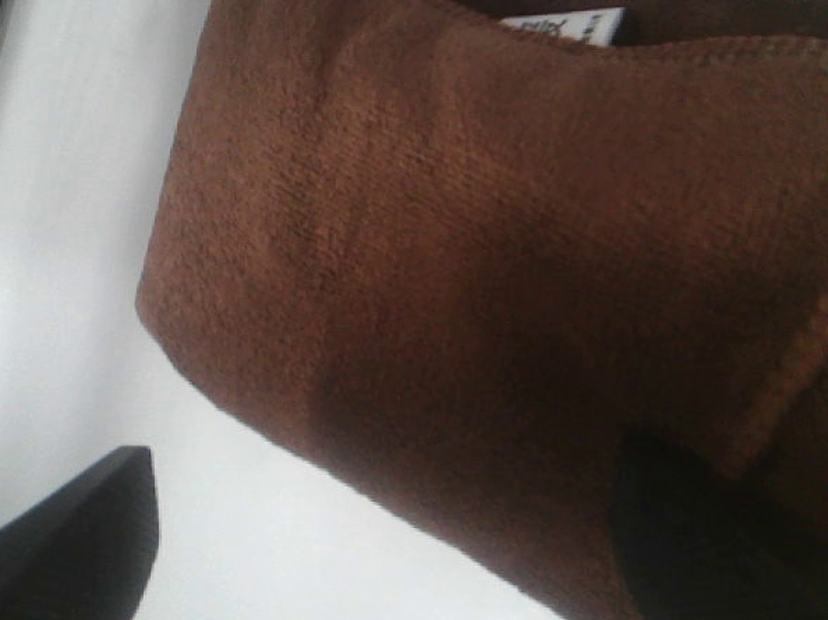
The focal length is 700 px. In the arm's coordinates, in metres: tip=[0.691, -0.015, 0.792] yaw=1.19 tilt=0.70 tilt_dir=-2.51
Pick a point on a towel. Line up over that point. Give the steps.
Towel: pixel (466, 279)
Going straight down, the gripper lands at: (432, 471)
Offset right in the image ~ 0.008 m
Offset up in the image ~ 0.037 m
Image right, in the arm's axes = (cos(yaw), sin(yaw)) = (cos(1.19), sin(1.19)) = (0.372, 0.928)
Image up, in the arm's axes = (-sin(yaw), cos(yaw)) = (-0.928, 0.372)
Move = offset right * image right + offset up * image up = 0.008 * (0.372, 0.928) + 0.037 * (-0.928, 0.372) = (-0.031, 0.021) m
Goal = tip + move = (0.691, -0.015) + (-0.031, 0.021) = (0.660, 0.006) m
Distance to move = sqrt((-0.031)**2 + 0.021**2) = 0.037 m
Already lined up (within 0.02 m)? 0.037 >= 0.02, so no
